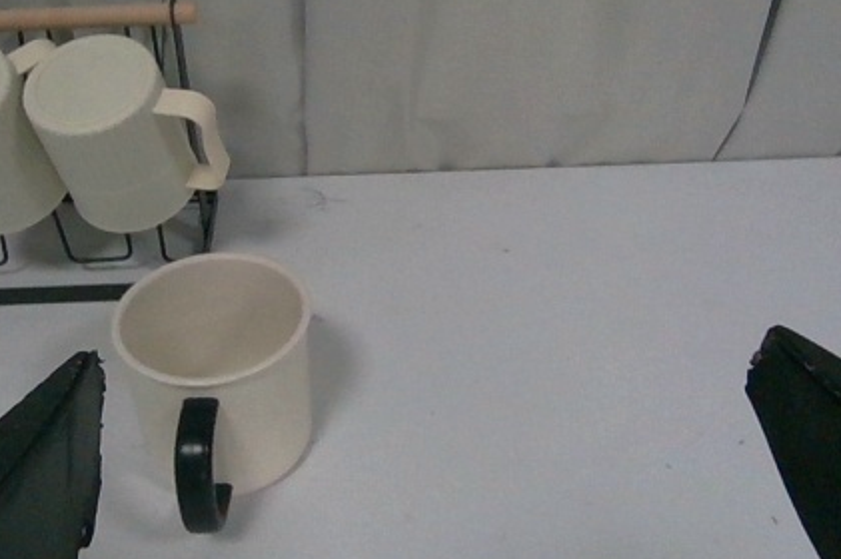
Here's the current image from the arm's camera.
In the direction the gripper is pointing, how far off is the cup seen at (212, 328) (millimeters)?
261 millimeters in the pointing direction.

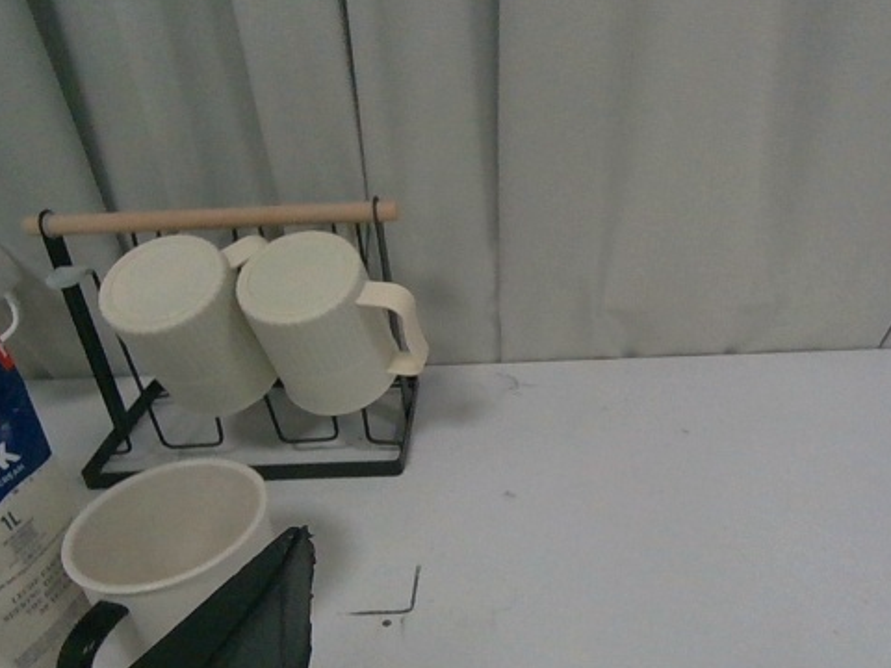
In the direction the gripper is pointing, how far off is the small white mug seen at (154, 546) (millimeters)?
217 millimeters in the pointing direction.

